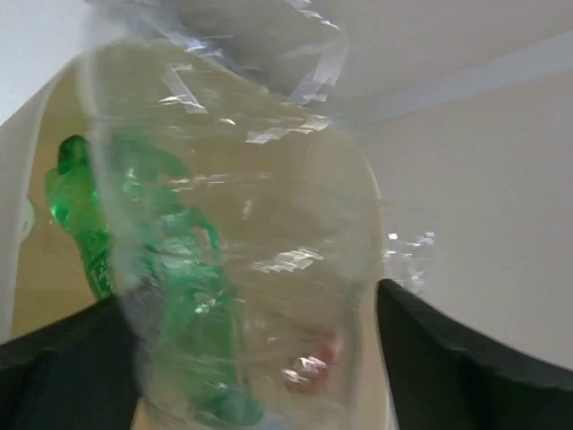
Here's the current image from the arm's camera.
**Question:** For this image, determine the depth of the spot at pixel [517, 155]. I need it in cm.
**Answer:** Around 54.3 cm

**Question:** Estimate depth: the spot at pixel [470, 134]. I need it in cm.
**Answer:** Around 59.3 cm

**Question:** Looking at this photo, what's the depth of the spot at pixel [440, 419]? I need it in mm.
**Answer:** Around 85 mm

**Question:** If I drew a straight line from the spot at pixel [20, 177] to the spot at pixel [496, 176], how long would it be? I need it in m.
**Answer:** Around 0.545 m

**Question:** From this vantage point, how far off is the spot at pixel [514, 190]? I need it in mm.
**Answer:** Around 531 mm

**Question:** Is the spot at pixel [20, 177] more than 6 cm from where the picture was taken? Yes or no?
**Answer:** Yes

